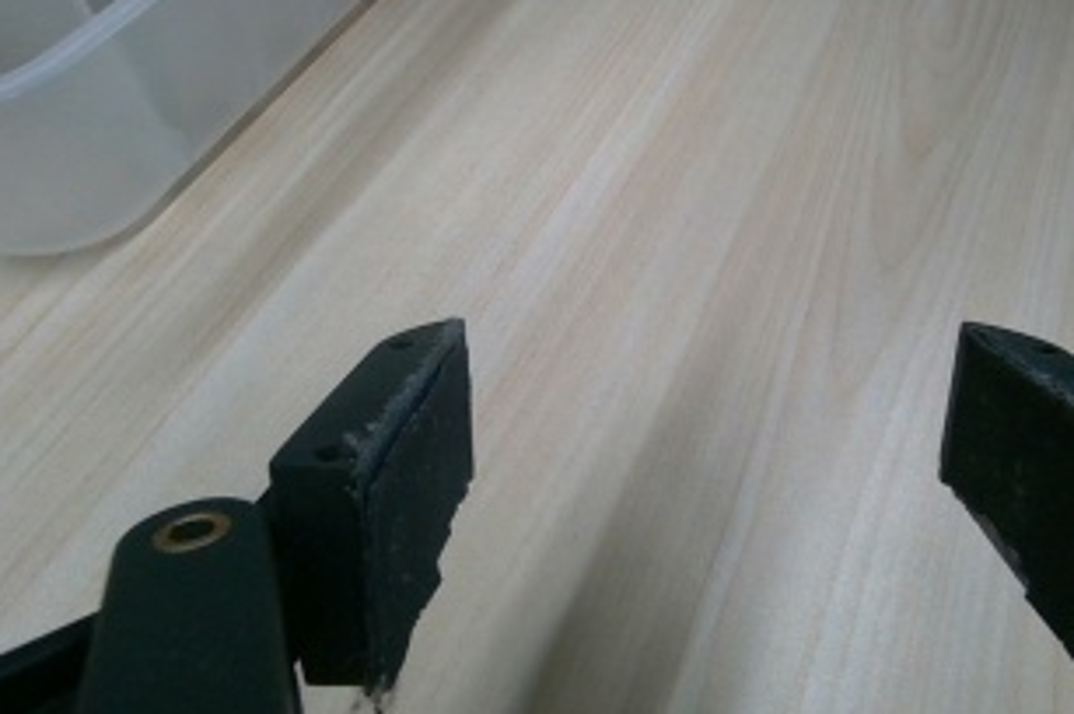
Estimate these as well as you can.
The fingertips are 0.05 meters off the table.
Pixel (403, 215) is 0.00 meters above the table.
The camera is 0.15 meters above the table.
